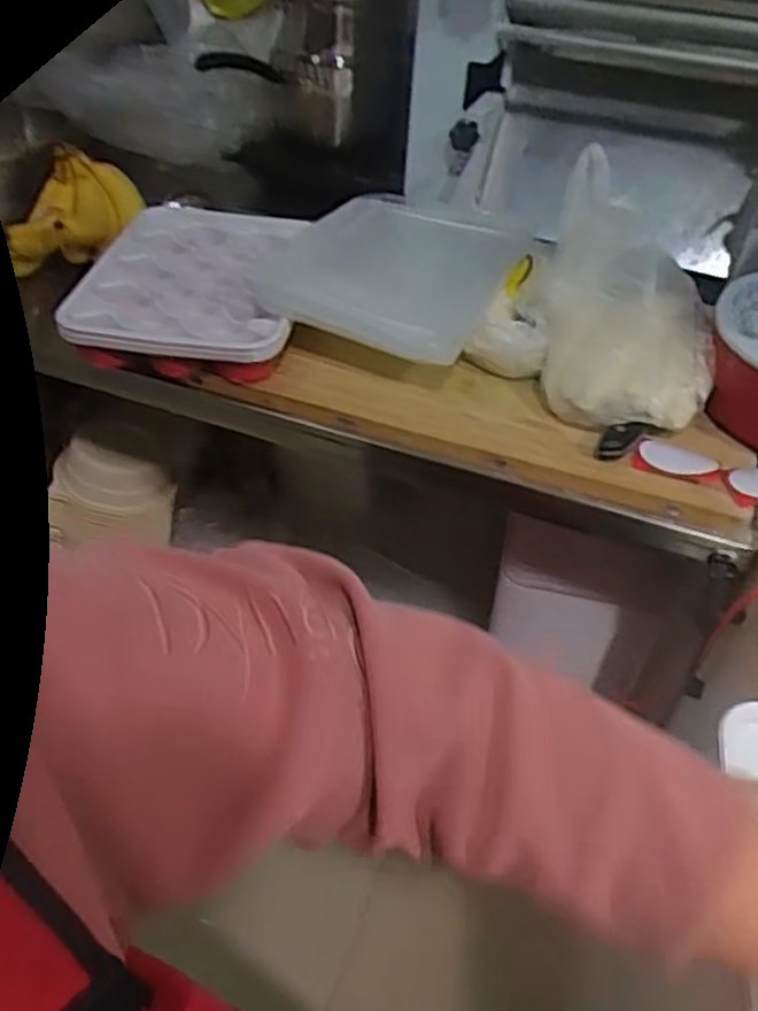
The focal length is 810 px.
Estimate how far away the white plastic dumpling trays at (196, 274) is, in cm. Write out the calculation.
Endpoints: (60, 304), (290, 332)
Actual size ≈ 25.0 cm
Apparent size = sqrt((290 - 60)^2 + (332 - 304)^2) = 232 px
Depth = focal length * actual size / apparent size = 810 * 25.0 / 232 = 87.3 cm
